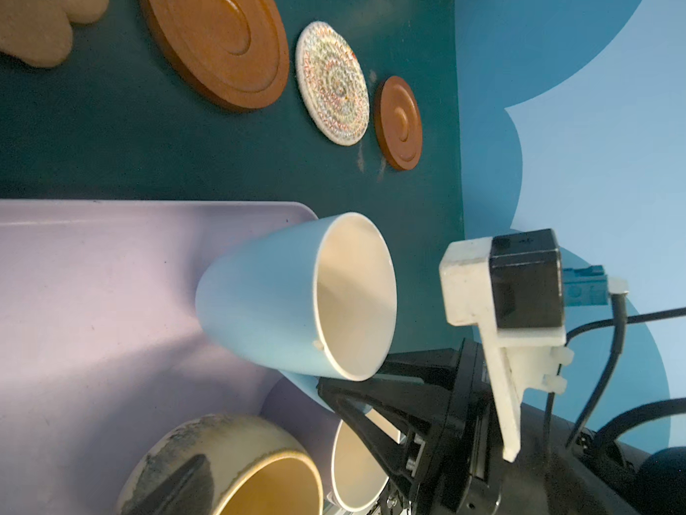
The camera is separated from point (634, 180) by 0.493 m.
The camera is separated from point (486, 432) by 0.153 m.
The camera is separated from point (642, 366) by 0.519 m.
